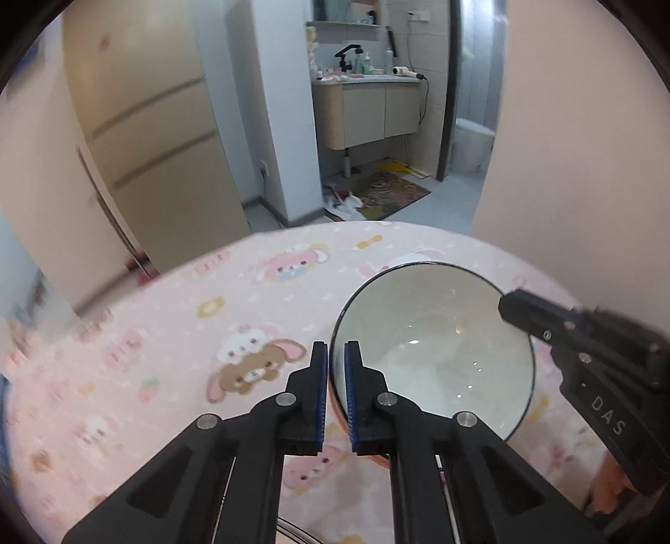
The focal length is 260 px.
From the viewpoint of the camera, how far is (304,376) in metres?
0.091

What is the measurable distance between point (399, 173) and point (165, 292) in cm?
203.8

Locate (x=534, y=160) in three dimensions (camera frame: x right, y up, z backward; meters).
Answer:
(0.317, 0.194, -0.281)

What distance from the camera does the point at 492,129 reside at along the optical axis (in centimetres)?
231.2

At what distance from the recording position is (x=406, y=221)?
1510 mm

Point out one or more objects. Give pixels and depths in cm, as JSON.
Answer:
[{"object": "pink-clothed counter", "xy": [168, 356], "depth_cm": 22.1}, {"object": "white bowl", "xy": [436, 347], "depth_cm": 15.2}]

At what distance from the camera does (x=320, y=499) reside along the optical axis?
0.137m

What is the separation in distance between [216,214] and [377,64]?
1.577 meters

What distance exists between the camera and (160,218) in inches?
35.19

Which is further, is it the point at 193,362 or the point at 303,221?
the point at 303,221

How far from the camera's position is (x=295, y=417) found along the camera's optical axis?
0.238 feet

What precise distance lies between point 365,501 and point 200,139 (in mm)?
1132

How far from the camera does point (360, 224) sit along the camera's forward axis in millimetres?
335

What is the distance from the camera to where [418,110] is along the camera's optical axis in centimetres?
142.0

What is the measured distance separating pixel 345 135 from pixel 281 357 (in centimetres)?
138.2

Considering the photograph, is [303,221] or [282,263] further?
[303,221]

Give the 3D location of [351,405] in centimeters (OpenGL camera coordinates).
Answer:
(0.6, -4.1, -7.9)

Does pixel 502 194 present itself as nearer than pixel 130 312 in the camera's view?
No
